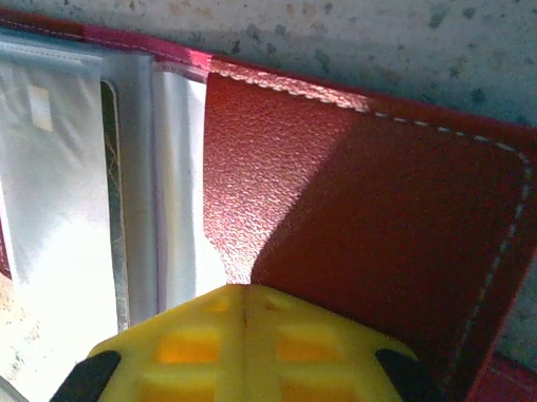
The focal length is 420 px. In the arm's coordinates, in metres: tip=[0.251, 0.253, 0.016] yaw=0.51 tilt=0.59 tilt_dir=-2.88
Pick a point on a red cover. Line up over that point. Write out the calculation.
Red cover: pixel (394, 212)
Going straight down, the gripper lands at: (264, 287)
Error right in the image: about 0.029 m
Error up in the image: about 0.031 m
Image right, in the arm's axes = (cos(yaw), sin(yaw)) = (cos(0.51), sin(0.51)) = (0.873, 0.488)
Image up, in the arm's axes = (-sin(yaw), cos(yaw)) = (-0.488, 0.873)
Move = error right * image right + error up * image up = 0.029 * (0.873, 0.488) + 0.031 * (-0.488, 0.873) = (0.010, 0.041) m
Target = tip + move = (0.251, 0.253) + (0.010, 0.041) = (0.261, 0.294) m
Distance to move = sqrt(0.010^2 + 0.041^2) = 0.042 m
Lined up to begin with (within 0.02 m)? 0.042 >= 0.02, so no
